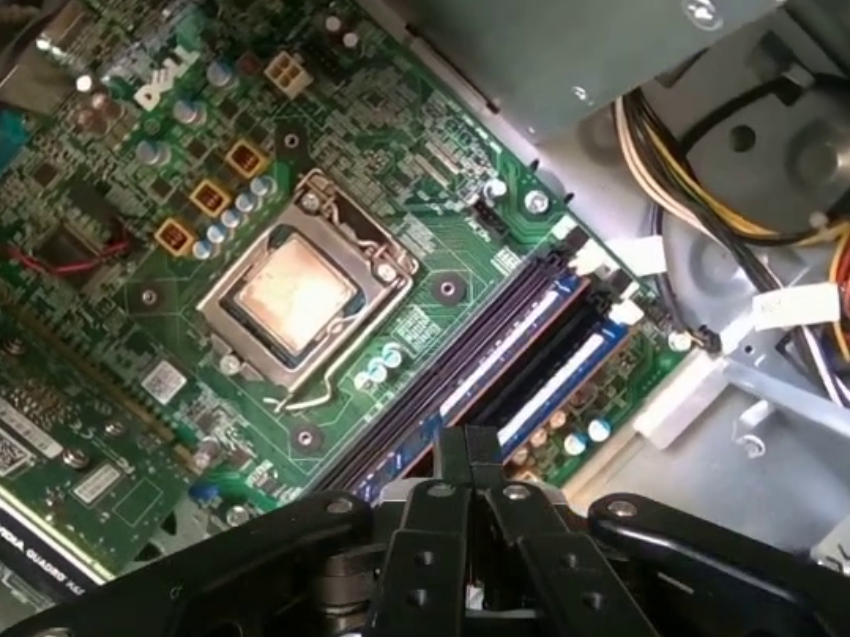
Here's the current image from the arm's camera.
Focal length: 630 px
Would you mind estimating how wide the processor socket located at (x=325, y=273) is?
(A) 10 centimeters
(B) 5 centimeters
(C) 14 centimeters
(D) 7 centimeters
D
